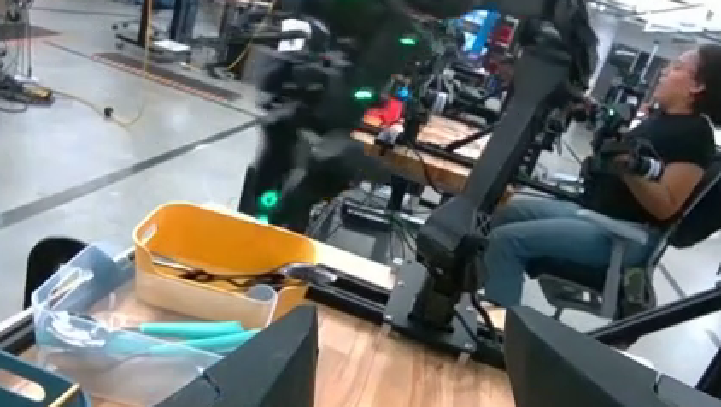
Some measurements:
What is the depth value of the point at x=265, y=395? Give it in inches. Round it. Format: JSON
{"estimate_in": 3}

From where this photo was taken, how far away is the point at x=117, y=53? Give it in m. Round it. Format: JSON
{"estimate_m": 5.52}

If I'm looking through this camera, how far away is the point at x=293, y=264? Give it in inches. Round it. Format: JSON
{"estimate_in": 25}

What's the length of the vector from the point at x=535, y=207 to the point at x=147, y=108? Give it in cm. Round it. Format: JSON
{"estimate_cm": 347}

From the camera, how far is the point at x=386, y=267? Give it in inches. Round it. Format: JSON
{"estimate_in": 35}

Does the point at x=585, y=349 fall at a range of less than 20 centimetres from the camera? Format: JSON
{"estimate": true}

